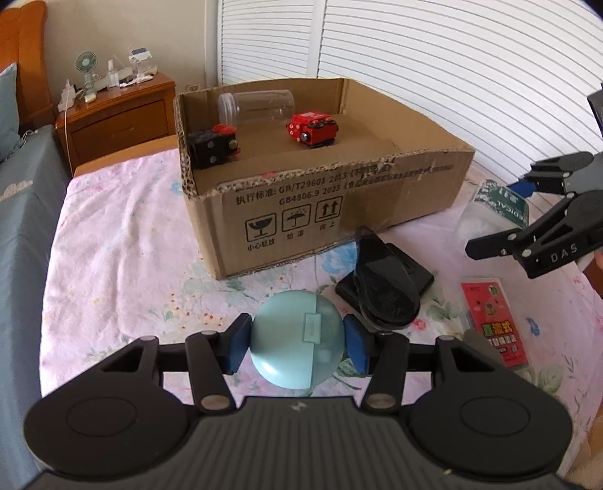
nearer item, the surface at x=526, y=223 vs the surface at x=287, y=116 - the surface at x=526, y=223
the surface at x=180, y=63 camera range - 43 inches
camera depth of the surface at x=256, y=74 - 38 inches
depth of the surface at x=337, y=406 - 2 inches
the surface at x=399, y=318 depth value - 6 inches
